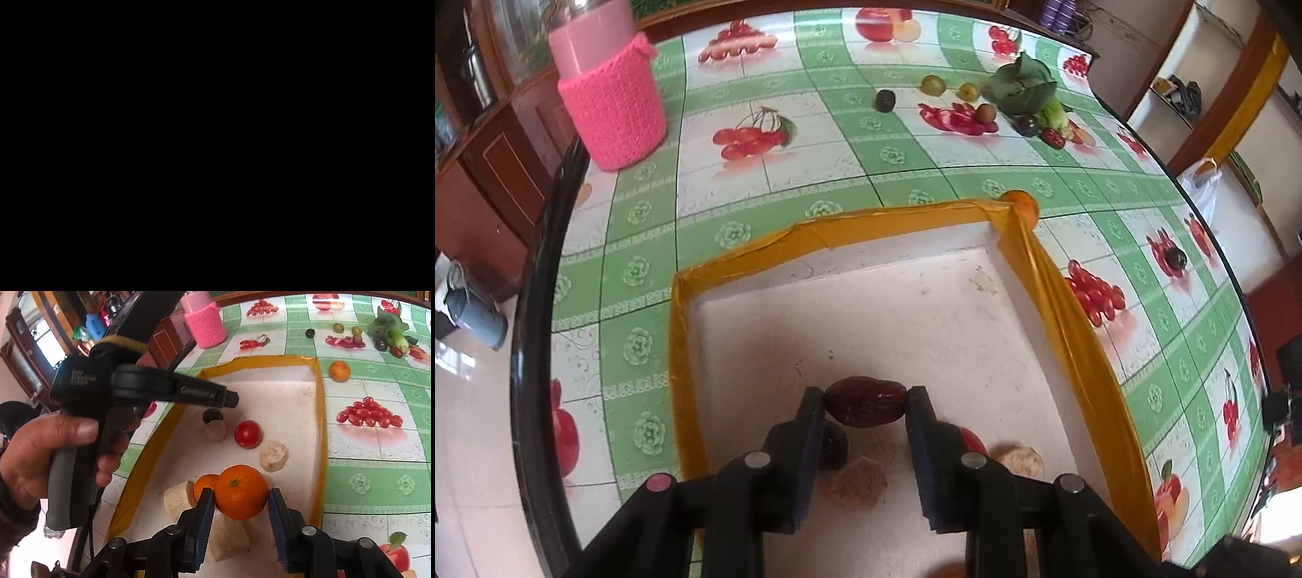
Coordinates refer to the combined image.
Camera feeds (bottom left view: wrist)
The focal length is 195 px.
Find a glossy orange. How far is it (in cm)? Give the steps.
Location: (241, 492)
Endpoints: (234, 520), (247, 465)
Apparent span = sqrt((247 - 234)^2 + (520 - 465)^2) = 57 px
Actual span ≈ 3.5 cm
Distance from the camera = focal length * actual span / apparent span = 195 * 3.5 / 57 = 12.0 cm
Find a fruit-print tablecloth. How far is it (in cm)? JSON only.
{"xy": [398, 469], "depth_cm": 15.5}
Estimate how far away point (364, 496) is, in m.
0.154
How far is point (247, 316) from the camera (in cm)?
48.1
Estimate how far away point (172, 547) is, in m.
0.067
